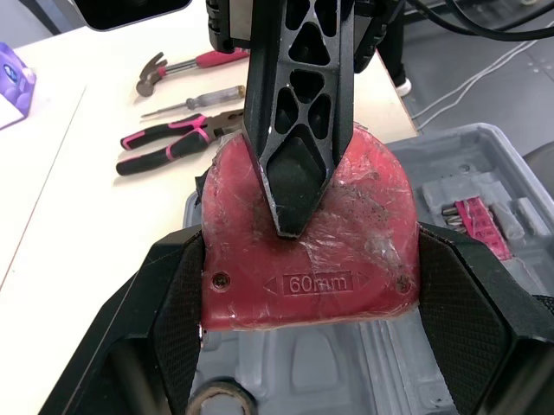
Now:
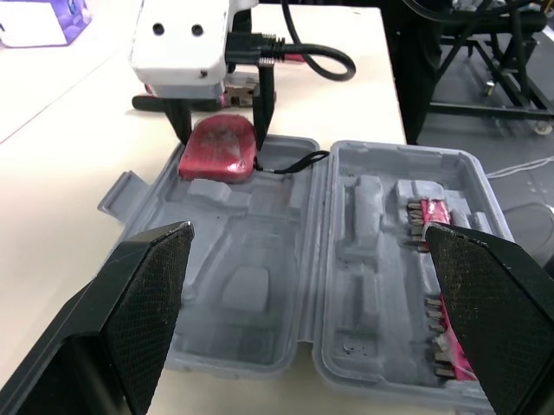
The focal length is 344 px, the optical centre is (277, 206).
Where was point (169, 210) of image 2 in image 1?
hidden
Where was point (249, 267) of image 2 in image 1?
[307, 339]
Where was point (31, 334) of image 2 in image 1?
out of view
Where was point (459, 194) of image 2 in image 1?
[491, 177]
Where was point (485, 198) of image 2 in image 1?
[522, 178]
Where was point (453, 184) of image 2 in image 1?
[480, 163]
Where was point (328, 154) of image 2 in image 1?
hidden
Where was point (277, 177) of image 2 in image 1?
hidden
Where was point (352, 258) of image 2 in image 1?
hidden
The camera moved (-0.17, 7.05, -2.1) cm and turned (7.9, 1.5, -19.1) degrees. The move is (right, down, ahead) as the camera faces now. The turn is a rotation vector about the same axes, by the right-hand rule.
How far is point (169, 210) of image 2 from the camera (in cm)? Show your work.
In image 1: hidden, so can't triangulate
Depth by eye ~ 24.8 cm
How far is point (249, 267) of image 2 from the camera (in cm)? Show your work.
In image 1: (307, 339)
Lens distortion: small
With the camera's turn undone = (307, 339) rotated by (-7.9, -1.5, 19.1) degrees = (243, 397)
Shift in y = 397 - 267 = 130 px
Pixels from centre = 397 - 206 = 191 px
Depth = (focal length * move down - pixels from centre * move ahead) / shift = (344 * 7.05 - 191 * (-2.1)) / 130 = (2425.2 - (-401.1)) / 130 = 2826.3 / 130 = 21.7 cm
